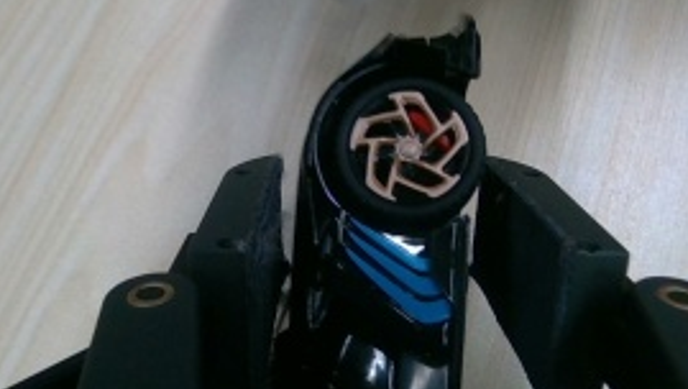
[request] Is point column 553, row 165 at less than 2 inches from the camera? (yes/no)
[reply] no
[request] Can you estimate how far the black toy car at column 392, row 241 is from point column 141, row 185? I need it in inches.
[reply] 3.9 inches
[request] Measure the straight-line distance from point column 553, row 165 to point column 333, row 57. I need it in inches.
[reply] 2.6 inches
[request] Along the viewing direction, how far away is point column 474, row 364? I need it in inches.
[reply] 5.3 inches
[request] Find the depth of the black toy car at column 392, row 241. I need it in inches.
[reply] 3.2 inches
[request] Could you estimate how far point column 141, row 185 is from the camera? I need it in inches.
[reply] 6.1 inches
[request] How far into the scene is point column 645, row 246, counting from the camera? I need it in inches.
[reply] 5.4 inches
